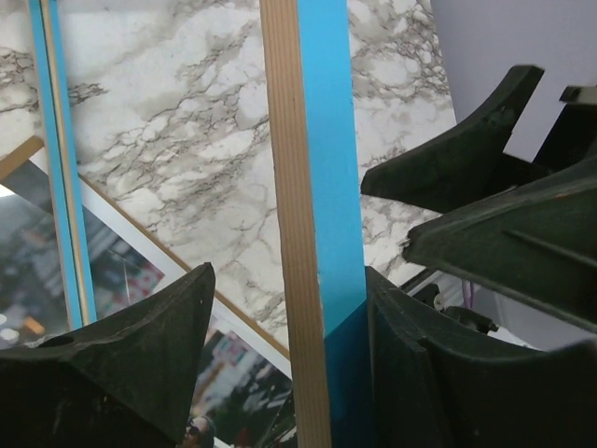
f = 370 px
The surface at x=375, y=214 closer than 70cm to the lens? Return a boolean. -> True
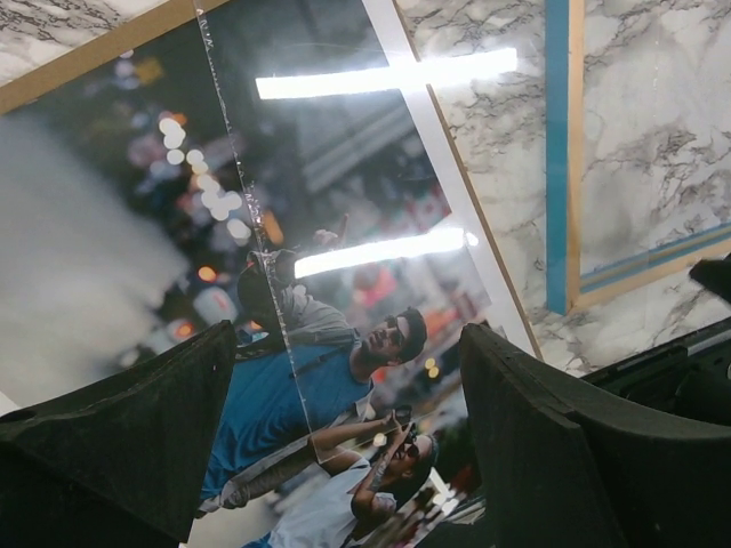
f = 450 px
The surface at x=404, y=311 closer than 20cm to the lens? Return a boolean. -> False
